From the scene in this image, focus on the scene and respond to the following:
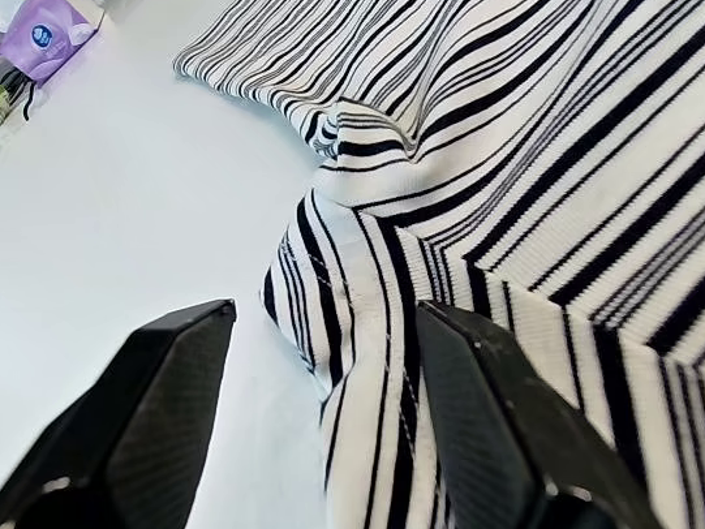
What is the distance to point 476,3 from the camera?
6.83 inches

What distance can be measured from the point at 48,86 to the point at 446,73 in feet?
1.88

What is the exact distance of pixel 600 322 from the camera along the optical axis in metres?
0.09

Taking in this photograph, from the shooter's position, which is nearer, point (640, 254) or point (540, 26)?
point (640, 254)

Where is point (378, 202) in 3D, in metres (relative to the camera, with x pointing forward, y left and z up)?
(0.133, -0.009, 0.020)

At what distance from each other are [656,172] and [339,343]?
3.62 inches

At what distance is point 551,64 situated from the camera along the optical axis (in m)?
0.14

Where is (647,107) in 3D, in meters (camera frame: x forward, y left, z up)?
(0.111, -0.078, 0.041)

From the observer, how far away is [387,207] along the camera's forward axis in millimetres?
132

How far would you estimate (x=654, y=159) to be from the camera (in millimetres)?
103

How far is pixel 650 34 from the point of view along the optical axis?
0.12 metres

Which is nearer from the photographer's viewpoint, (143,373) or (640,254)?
(143,373)

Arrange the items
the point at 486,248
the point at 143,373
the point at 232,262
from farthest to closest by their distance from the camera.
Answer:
the point at 232,262 > the point at 486,248 > the point at 143,373

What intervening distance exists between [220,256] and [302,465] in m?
0.11

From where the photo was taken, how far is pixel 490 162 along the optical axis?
0.13m

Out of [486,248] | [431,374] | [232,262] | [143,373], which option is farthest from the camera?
[232,262]

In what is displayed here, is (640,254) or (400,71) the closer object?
(640,254)

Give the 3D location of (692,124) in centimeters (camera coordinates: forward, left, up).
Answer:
(10.3, -8.4, 3.4)

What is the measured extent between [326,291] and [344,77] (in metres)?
0.13

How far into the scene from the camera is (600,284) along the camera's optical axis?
0.10m

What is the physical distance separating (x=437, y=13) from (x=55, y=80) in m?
0.54

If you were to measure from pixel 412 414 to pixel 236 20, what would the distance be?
1.086 ft

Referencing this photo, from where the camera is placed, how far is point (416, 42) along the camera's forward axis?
0.606 ft
